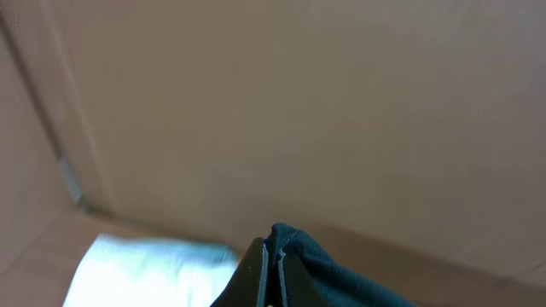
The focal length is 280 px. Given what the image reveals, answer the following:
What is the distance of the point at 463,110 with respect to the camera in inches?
12.31

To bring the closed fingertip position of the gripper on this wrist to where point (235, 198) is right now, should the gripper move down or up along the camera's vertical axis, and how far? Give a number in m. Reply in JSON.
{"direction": "down", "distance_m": 0.046}

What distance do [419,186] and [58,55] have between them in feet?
1.824

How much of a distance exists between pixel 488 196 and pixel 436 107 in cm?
17.6

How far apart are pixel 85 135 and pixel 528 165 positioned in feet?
2.195

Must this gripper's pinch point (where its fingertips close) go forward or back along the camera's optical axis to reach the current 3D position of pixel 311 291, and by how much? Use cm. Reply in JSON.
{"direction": "back", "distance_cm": 3.5}

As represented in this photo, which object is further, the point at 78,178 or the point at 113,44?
the point at 78,178

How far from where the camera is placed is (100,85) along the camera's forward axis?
1.353 feet

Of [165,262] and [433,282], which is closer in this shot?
[165,262]

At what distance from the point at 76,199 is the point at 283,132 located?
55.4cm

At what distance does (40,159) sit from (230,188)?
1.264 feet

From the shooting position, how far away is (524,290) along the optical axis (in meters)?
0.523

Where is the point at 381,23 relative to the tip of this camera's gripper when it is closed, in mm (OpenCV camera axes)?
(112, -168, 187)

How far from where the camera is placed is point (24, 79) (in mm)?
441

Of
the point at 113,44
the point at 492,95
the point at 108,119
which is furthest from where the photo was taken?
the point at 108,119

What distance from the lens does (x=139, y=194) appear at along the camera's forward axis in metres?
0.563

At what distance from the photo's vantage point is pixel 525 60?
0.271 meters

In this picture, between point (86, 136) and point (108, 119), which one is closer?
point (108, 119)

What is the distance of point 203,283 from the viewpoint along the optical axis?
0.485 meters

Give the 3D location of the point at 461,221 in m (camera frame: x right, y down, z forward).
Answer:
(0.293, 0.105, 0.429)

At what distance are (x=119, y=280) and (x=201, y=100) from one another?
34.6 cm

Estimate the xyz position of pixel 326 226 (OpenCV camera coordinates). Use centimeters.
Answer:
(9.5, 13.1, 50.4)

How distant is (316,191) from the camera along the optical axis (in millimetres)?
447

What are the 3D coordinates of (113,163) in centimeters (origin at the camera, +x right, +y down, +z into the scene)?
(-30.3, 1.7, 51.9)

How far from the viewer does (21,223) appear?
1.758ft

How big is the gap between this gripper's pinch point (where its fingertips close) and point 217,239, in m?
0.556

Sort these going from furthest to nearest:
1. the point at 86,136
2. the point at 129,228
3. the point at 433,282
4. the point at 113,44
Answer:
the point at 129,228
the point at 433,282
the point at 86,136
the point at 113,44
